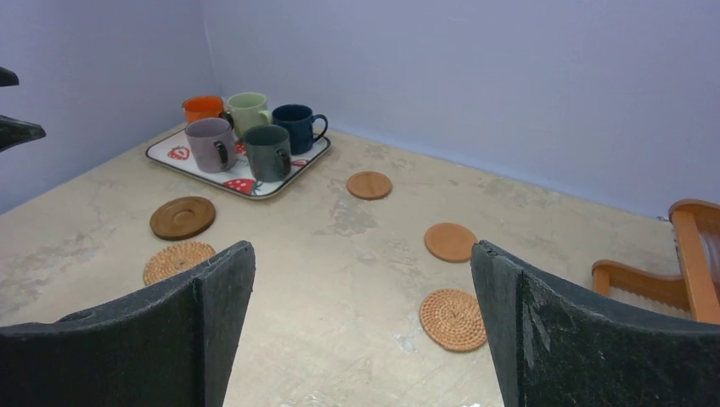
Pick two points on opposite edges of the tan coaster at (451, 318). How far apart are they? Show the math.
True size: about 9.4 cm
Edges: (443, 289), (459, 351)
Size in pixels = sqrt((459 - 443)^2 + (351 - 289)^2) = 64 px
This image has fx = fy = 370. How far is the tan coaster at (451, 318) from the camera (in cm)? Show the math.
Distance from the camera = focal length * true size / size in pixels = 370 * 9.4 / 64 = 54.3 cm
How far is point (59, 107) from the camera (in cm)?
72.2
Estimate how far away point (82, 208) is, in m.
0.684
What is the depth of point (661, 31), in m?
0.565
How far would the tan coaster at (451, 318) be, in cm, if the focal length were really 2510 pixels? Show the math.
Distance from the camera = focal length * true size / size in pixels = 2510 * 9.4 / 64 = 368.7 cm
